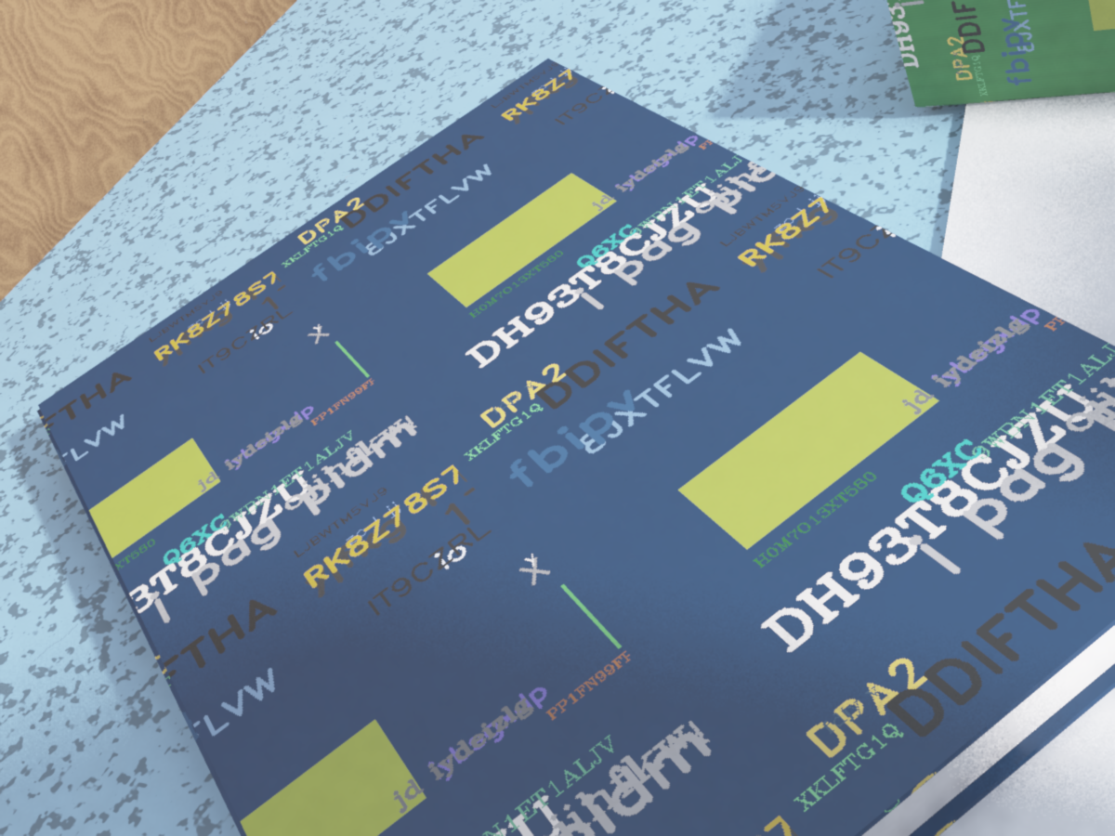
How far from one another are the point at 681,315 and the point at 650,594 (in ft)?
0.198

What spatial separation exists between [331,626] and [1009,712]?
104 millimetres

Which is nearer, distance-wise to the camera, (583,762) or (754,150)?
(583,762)

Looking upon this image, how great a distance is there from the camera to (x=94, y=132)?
0.521m

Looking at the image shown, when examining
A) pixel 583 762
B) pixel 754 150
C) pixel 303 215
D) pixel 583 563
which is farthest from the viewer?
pixel 303 215

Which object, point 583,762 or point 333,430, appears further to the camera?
point 333,430

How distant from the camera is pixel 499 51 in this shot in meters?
0.378

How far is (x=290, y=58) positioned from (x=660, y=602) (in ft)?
0.904

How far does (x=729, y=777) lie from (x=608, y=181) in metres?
0.141

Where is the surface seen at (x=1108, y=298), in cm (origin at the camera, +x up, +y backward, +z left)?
(1.9, -22.9, -8.7)

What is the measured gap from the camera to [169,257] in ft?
1.203

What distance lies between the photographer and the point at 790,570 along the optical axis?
7.82 inches

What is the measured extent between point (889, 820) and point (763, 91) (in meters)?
0.185

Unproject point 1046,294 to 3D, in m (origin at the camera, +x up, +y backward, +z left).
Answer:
(0.020, -0.235, -0.079)

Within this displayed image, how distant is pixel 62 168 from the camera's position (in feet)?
1.682

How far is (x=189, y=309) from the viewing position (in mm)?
315

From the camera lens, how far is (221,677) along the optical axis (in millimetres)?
227

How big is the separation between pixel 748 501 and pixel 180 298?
0.186 m

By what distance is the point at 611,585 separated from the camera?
8.24 inches

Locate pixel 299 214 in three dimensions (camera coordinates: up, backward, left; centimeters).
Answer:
(5.0, -35.7, 6.3)

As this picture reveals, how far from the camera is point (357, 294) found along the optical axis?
293mm

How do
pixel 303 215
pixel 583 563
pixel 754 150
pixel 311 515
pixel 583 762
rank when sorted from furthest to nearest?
pixel 303 215 > pixel 754 150 > pixel 311 515 > pixel 583 563 > pixel 583 762
